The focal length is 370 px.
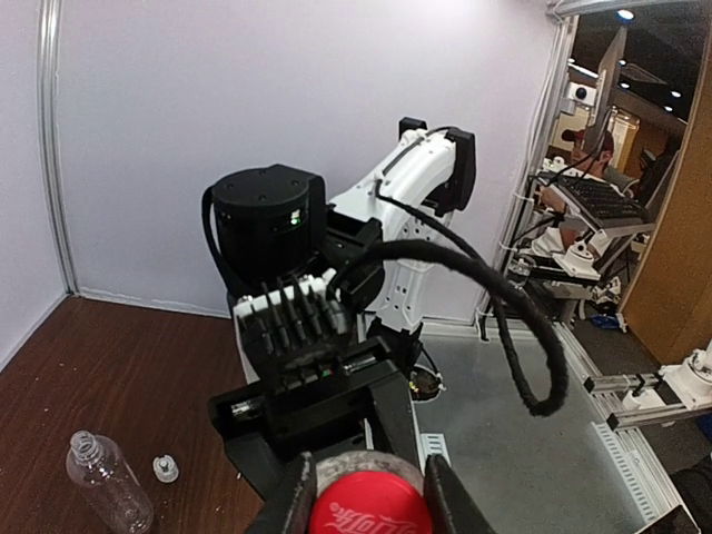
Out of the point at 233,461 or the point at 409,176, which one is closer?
the point at 233,461

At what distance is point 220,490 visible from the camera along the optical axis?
0.423m

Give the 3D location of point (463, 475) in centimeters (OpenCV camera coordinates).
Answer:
(14.8, 30.0, 50.2)

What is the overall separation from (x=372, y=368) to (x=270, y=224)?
0.091 meters

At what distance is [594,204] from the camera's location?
632 millimetres

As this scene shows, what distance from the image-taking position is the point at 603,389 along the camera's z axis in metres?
0.695

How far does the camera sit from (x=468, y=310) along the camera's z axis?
33.92 inches

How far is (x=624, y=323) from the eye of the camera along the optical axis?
243.0 cm

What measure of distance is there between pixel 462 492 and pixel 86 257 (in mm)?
954

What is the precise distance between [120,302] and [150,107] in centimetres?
44.6

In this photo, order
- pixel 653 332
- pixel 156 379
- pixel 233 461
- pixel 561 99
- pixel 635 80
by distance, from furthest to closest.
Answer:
pixel 635 80, pixel 653 332, pixel 561 99, pixel 156 379, pixel 233 461

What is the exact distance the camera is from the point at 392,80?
602 mm

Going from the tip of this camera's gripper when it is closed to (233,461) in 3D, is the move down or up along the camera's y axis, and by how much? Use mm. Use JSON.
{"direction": "down", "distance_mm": 33}

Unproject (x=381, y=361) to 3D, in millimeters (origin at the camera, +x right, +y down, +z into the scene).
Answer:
(8, 43, 192)

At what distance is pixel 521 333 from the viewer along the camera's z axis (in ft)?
2.843

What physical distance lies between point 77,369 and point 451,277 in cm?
78.9

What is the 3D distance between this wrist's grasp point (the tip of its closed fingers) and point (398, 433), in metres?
0.071

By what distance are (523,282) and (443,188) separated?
2.497 ft

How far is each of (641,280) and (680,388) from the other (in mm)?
2235

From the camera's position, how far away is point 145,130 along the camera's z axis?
1.993 feet

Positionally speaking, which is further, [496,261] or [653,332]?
[653,332]

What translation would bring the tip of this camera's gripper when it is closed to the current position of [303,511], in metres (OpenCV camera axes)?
(-0.015, 0.001, -0.019)

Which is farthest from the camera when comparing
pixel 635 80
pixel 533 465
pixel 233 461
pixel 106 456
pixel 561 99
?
pixel 635 80

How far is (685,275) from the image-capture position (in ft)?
6.356

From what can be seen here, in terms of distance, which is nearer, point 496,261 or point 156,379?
point 156,379

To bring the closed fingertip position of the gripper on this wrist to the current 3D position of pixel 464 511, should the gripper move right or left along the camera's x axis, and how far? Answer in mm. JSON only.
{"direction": "right", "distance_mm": 19}

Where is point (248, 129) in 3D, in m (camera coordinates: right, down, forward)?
(-0.215, -0.272, 0.629)
